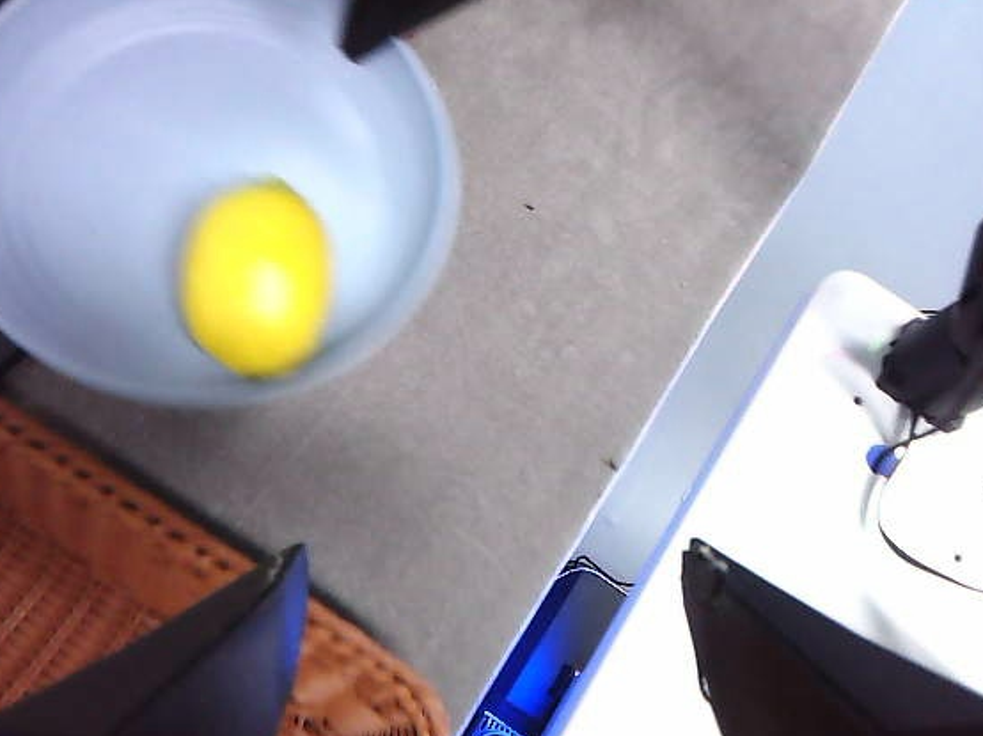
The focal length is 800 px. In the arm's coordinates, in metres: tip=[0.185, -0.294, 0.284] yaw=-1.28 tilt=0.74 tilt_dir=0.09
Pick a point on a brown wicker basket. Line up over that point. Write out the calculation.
Brown wicker basket: at (48, 563)
Going straight down, the gripper lands at: (406, 657)
Gap right in the picture ≈ -0.155 m
Gap up in the picture ≈ 0.042 m
Picture right, in the arm's axes = (cos(yaw), sin(yaw)) = (cos(-1.28), sin(-1.28)) = (0.287, -0.958)
Picture up, in the arm's axes = (-sin(yaw), cos(yaw)) = (0.958, 0.287)
Move = gap right × picture right + gap up × picture up = -0.155 × (0.287, -0.958) + 0.042 × (0.958, 0.287) = (-0.004, 0.161) m
Goal = tip + move = (0.185, -0.294) + (-0.004, 0.161) = (0.181, -0.133) m
Length of the move = √((-0.004)² + 0.161²) = 0.161 m
Already lined up (within 0.02 m)? 0.161 ≥ 0.02, so no
